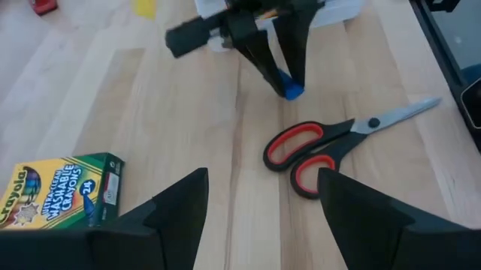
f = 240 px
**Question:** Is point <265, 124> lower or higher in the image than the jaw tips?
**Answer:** higher

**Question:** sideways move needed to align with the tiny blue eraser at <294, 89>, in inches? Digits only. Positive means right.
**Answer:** 1.6

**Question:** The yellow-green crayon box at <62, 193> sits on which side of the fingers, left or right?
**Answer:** left

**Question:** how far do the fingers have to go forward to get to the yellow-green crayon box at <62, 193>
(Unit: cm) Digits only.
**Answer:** 9.6

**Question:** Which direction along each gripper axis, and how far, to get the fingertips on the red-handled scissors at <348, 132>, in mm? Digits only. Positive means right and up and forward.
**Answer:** 95, -22, 132

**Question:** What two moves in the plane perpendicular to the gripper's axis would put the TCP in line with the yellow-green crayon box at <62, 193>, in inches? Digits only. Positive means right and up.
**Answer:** -7.0, -2.8

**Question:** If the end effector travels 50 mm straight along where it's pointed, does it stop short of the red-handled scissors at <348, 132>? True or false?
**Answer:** true

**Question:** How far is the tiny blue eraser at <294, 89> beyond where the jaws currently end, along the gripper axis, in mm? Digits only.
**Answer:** 147

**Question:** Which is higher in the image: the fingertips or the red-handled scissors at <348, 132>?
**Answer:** the red-handled scissors at <348, 132>

